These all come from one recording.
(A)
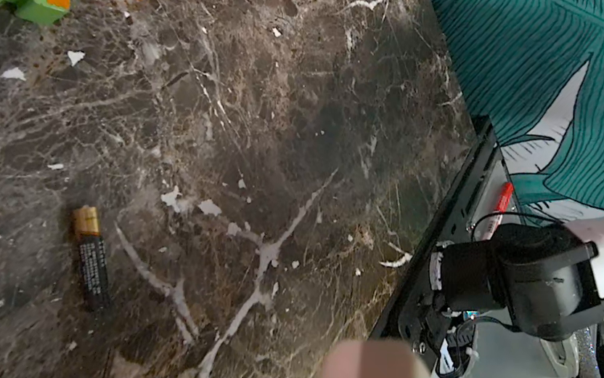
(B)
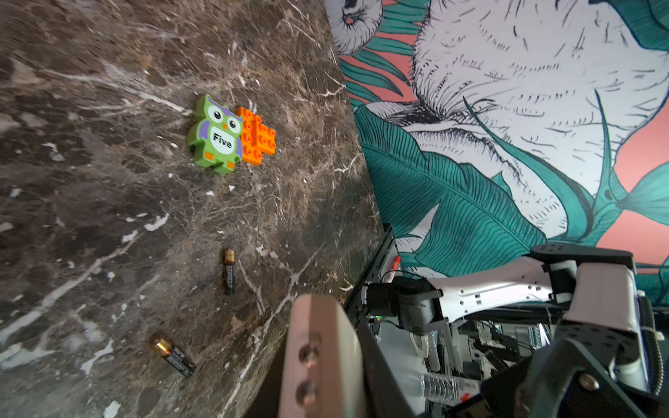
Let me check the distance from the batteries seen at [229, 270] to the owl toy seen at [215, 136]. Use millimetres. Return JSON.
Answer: {"estimate_mm": 134}
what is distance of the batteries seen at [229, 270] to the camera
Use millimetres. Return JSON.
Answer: {"estimate_mm": 247}
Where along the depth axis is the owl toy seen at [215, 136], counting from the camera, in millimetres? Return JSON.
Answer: {"estimate_mm": 248}
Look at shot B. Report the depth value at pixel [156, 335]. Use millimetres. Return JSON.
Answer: {"estimate_mm": 191}
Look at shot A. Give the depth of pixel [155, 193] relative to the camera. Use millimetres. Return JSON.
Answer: {"estimate_mm": 277}
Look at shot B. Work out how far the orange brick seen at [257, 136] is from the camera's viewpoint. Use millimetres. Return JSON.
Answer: {"estimate_mm": 301}
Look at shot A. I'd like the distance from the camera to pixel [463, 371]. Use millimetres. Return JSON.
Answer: {"estimate_mm": 507}
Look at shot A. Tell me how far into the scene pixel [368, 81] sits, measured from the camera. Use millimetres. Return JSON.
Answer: {"estimate_mm": 452}
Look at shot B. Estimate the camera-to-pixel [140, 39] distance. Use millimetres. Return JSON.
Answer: {"estimate_mm": 218}
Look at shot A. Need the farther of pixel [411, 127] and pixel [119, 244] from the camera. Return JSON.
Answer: {"estimate": "pixel [411, 127]"}
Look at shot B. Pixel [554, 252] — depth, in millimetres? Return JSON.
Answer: {"estimate_mm": 400}
